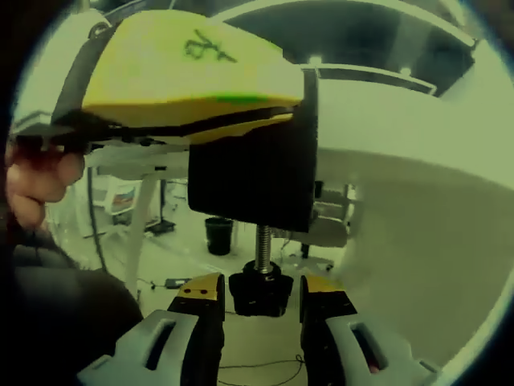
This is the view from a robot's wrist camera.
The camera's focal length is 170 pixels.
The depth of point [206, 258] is 121.4 centimeters.
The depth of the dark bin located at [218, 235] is 128.3 centimeters.
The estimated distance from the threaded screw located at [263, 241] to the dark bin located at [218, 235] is 129.4 centimeters.
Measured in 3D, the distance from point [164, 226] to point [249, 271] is 187.7 centimeters.
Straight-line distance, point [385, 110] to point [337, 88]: 1.7 centimeters.
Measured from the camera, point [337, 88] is 4.1 centimeters away.
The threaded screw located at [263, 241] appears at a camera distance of 7.9 centimeters.
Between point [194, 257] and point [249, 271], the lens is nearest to point [249, 271].
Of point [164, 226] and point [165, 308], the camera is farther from point [164, 226].
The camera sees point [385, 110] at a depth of 3.7 centimeters.
